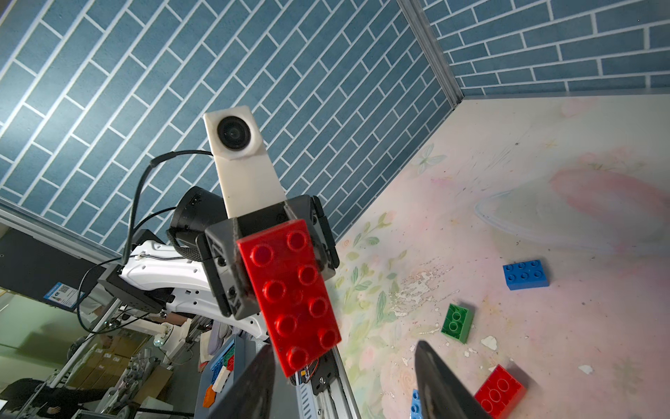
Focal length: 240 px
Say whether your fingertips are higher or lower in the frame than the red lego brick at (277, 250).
lower
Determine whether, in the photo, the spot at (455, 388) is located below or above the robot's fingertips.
below
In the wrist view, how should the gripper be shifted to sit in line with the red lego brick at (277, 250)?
left by 2.7 cm, up by 2.9 cm
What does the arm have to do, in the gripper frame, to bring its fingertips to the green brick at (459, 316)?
right by 20.0 cm, down by 22.6 cm, forward by 22.3 cm
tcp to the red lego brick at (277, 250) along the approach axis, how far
2.4 cm
